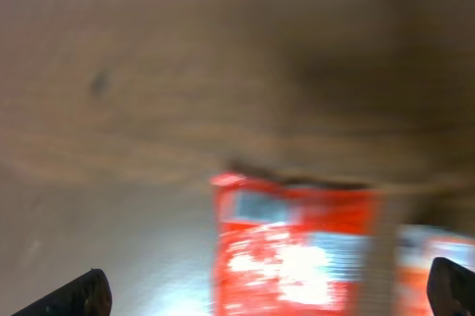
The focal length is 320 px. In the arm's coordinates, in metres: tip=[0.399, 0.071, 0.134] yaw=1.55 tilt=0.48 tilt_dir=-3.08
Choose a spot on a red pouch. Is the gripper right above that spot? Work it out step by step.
Red pouch: at (295, 241)
Going straight down, the gripper lands at: (269, 237)
Gap right in the image ≈ 0.017 m
Gap up in the image ≈ -0.003 m
Image right, in the arm's axes = (cos(yaw), sin(yaw)) = (cos(1.55), sin(1.55)) = (0.021, 1.000)
Image up, in the arm's axes = (-sin(yaw), cos(yaw)) = (-1.000, 0.021)
Move = gap right × image right + gap up × image up = 0.017 × (0.021, 1.000) + (-0.003) × (-1.000, 0.021) = (0.003, 0.017) m
New position = tip + move = (0.399, 0.071) + (0.003, 0.017) = (0.402, 0.088) m
Length of the move = √(0.003² + 0.017²) = 0.017 m
Lined up (within 0.02 m)? 0.017 < 0.02, so yes
